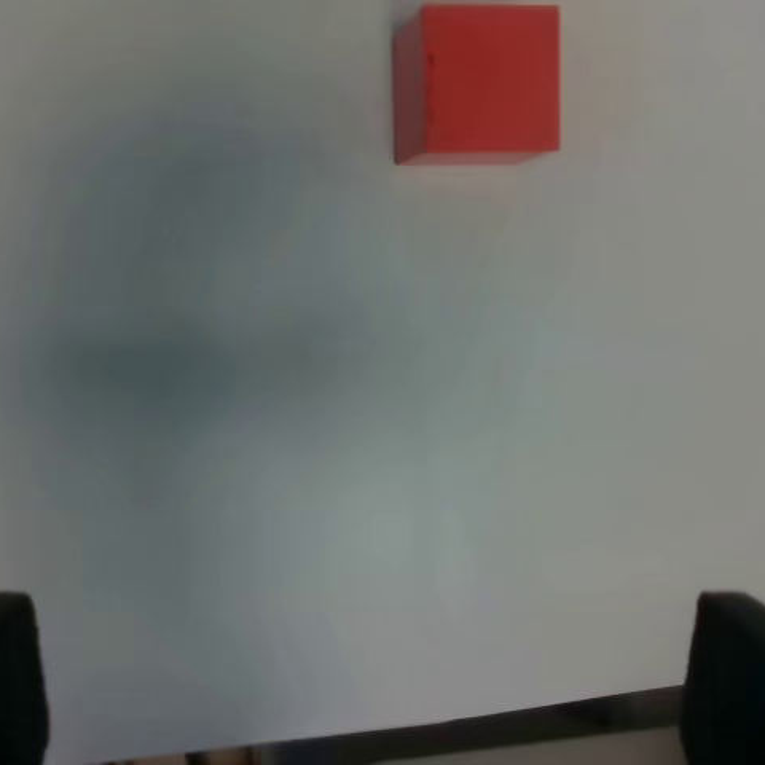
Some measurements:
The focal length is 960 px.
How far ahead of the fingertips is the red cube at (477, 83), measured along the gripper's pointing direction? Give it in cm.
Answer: About 19.4 centimetres
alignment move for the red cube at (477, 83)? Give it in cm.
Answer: Right: 3.6 centimetres and up: 4.7 centimetres
